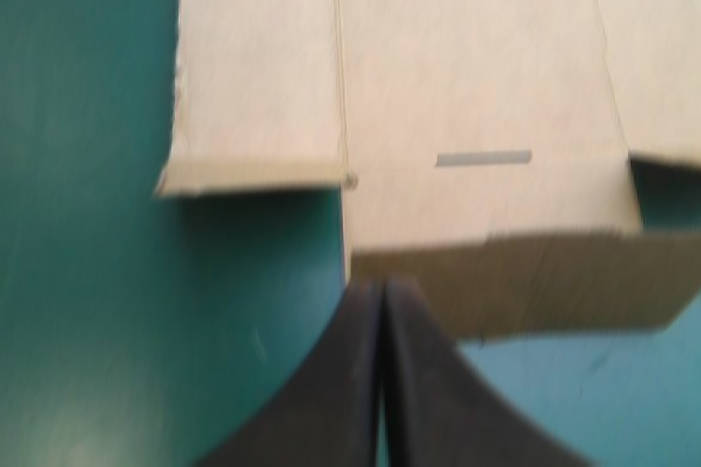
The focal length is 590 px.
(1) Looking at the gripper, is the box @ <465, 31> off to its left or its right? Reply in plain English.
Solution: With the gripper as reference, the box @ <465, 31> sits to the right.
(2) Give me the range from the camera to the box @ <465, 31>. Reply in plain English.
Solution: The distance from the camera to the box @ <465, 31> is 39 centimeters.
